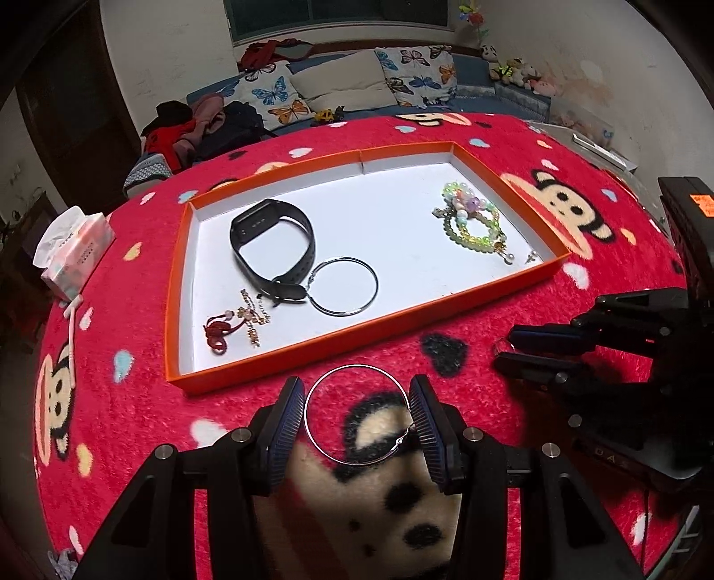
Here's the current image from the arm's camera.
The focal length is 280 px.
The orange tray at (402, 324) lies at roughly 15cm from the camera.
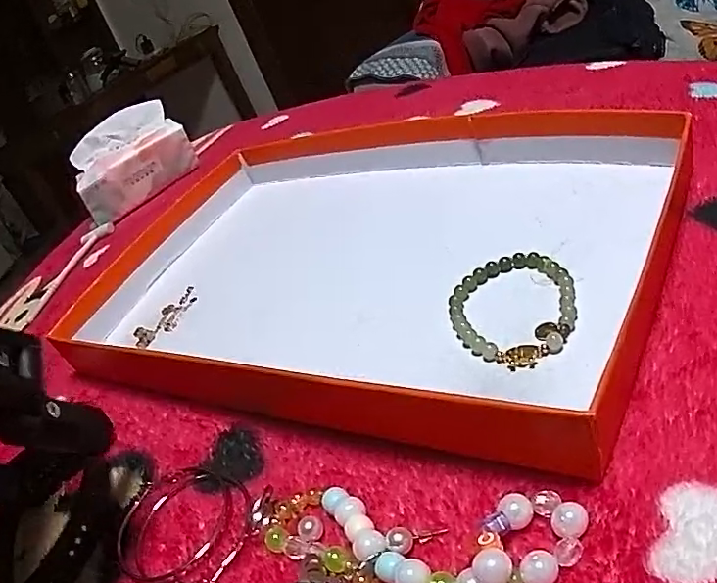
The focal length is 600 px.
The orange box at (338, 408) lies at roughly 19cm from the camera.
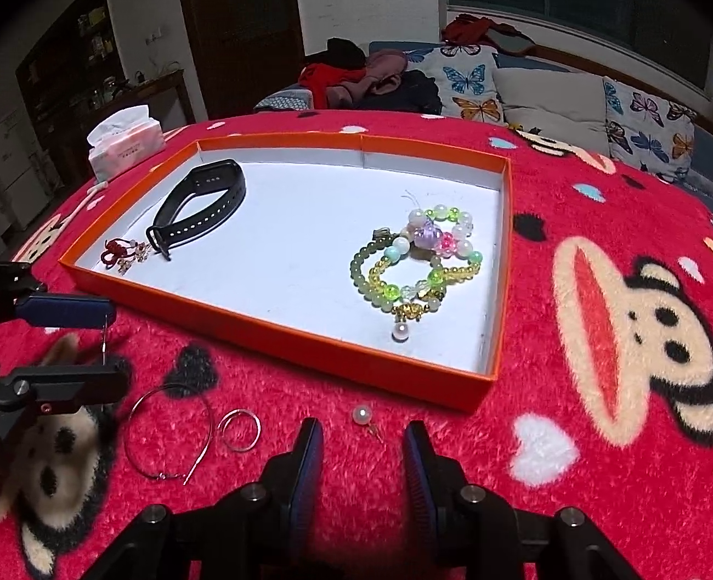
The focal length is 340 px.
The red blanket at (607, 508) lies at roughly 8cm from the camera.
